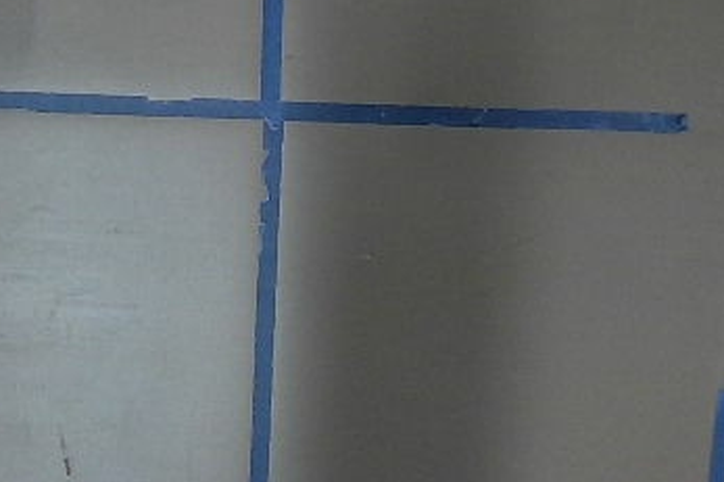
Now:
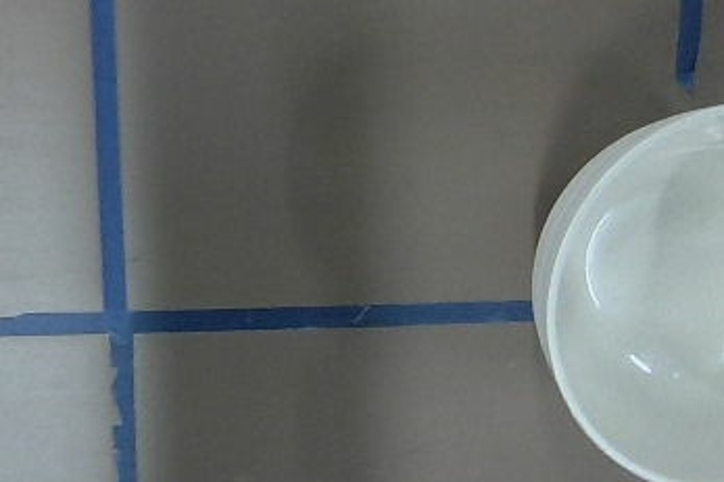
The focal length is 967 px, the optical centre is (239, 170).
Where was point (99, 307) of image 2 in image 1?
[256, 96]
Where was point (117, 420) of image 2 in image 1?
[264, 197]
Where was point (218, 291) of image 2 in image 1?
[357, 89]
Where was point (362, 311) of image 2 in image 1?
[480, 116]
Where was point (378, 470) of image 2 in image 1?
[487, 261]
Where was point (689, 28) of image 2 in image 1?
out of view
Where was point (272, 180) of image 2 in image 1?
out of view
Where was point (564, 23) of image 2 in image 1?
out of view
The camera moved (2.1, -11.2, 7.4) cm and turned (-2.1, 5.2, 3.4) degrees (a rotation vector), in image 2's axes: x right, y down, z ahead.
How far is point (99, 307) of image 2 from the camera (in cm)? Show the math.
Same point in image 1: (256, 96)
Lens distortion: small
Corrected for the turn = (256, 96) rotated by (2.1, -5.2, -3.4) degrees = (163, 62)
Disparity in y = 62 - 307 = -245 px
Pixels from centre = 62 - 170 = -108 px
Depth = (focal length * move down - pixels from centre * move ahead) / disparity = (967 * (-11.2) - (-108) * 7.4) / (-245) = (-10830.4 - (-799.2)) / (-245) = -10031.2 / (-245) = 40.9 cm
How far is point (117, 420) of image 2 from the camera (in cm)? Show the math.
Same point in image 1: (264, 197)
Lens distortion: small
Corrected for the turn = (264, 197) rotated by (2.1, -5.2, -3.4) degrees = (177, 163)
Disparity in y = 163 - 420 = -257 px
Pixels from centre = 163 - 170 = -7 px
Depth = (focal length * move down - pixels from centre * move ahead) / disparity = (967 * (-11.2) - (-7) * 7.4) / (-257) = (-10830.4 - (-51.8)) / (-257) = -10778.6 / (-257) = 41.9 cm
